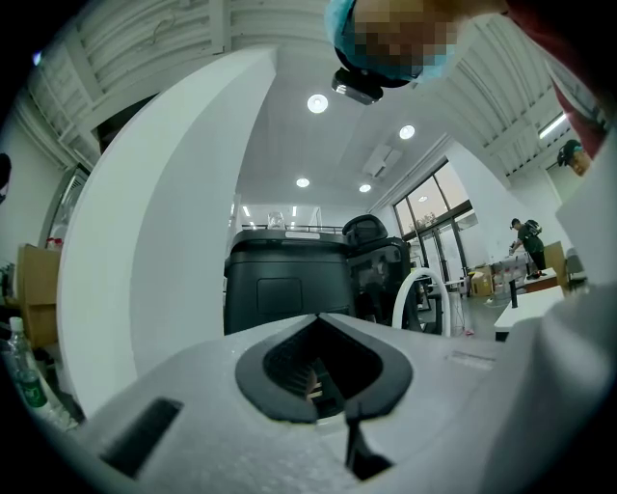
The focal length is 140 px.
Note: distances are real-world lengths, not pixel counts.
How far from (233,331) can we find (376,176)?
6124mm

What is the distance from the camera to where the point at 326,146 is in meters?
4.490

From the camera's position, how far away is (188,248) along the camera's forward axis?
0.602 feet

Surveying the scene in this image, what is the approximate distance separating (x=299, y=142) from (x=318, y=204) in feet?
10.560

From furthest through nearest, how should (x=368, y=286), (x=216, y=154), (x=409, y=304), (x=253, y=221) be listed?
(x=253, y=221) → (x=368, y=286) → (x=409, y=304) → (x=216, y=154)

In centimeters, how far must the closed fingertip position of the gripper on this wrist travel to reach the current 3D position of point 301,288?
43.7

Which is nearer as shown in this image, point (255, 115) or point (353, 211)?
point (255, 115)

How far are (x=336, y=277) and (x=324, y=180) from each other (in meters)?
5.989

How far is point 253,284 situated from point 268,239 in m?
0.170

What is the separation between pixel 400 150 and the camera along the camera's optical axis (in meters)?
4.281

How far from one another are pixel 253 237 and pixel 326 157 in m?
5.496

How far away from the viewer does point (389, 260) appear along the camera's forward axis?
0.677m

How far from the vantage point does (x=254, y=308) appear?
0.464 metres

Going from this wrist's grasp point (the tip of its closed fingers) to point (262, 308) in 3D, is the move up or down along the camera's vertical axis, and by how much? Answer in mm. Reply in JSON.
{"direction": "down", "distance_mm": 170}

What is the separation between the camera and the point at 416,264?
2.698 meters

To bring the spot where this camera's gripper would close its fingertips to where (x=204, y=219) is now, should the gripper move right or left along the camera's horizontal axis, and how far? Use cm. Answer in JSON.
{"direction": "left", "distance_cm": 20.6}

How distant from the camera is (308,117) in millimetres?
3569

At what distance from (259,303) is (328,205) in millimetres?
7143

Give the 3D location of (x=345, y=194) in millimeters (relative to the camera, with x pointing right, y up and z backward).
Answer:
(1611, 2347, -6550)

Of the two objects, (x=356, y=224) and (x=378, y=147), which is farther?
(x=378, y=147)

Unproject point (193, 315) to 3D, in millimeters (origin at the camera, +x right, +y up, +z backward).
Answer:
(-189, -115, -181)

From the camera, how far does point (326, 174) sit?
18.245 feet

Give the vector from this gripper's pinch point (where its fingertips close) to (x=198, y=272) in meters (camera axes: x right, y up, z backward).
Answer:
(-0.201, 0.005, -0.099)

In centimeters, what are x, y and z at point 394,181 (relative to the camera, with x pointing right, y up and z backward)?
(358.6, 268.3, -547.9)

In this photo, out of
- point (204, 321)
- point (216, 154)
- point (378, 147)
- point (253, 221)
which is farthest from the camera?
point (253, 221)

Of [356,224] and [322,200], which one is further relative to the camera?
[322,200]

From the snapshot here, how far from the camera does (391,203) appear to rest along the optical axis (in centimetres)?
640.5
